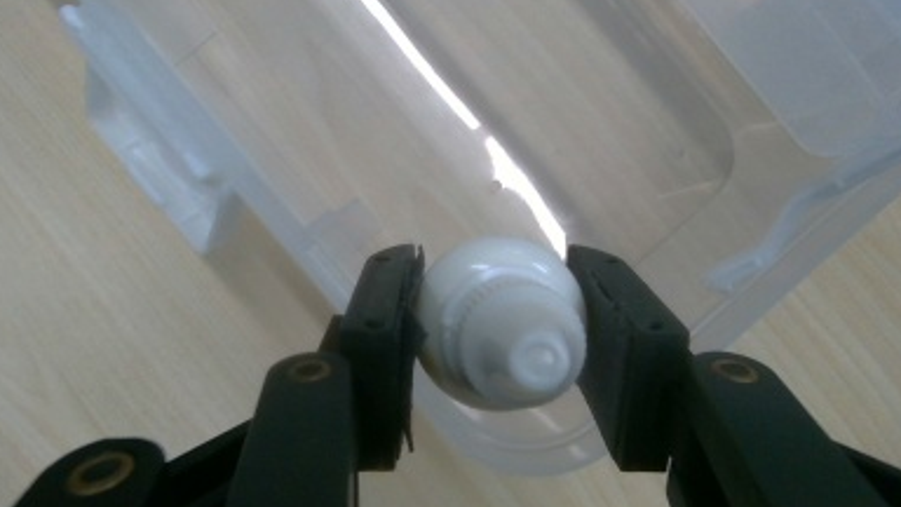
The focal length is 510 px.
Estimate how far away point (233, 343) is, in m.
0.24
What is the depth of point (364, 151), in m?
0.24
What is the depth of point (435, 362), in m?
0.09
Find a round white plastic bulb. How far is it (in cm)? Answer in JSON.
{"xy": [500, 308], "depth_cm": 7.9}
